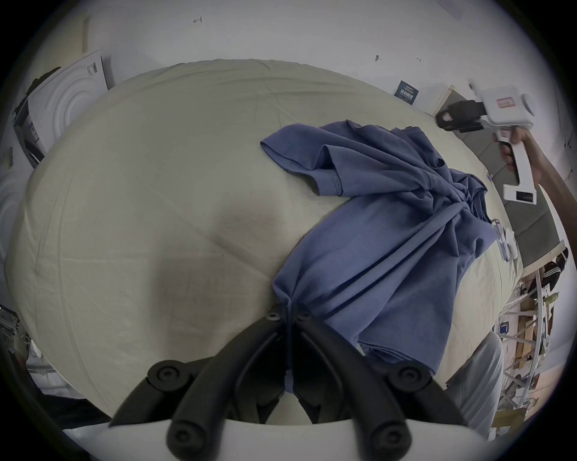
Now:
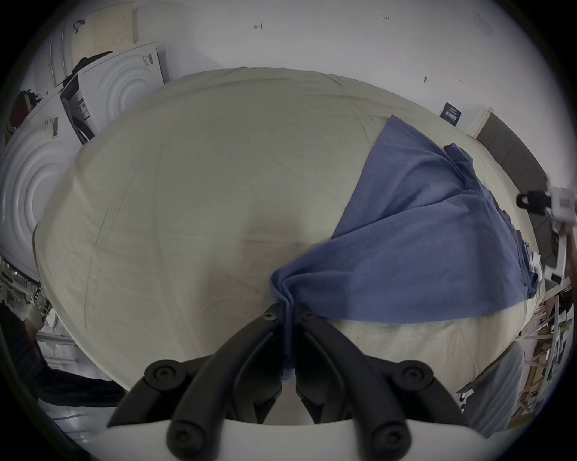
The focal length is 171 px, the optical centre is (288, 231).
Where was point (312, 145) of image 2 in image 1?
[177, 142]
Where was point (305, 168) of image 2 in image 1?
[156, 173]
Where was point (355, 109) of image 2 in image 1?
[262, 89]
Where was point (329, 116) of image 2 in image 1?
[220, 103]
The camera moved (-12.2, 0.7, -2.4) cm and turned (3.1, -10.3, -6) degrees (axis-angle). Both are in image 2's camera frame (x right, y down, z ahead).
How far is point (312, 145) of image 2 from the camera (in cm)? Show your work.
In image 1: (177, 142)
Lens distortion: too large to triangulate
Depth by eye ≈ 20.9 cm
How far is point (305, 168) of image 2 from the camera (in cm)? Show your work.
In image 1: (156, 173)
Lens distortion: too large to triangulate
Depth by eye ≈ 18.6 cm
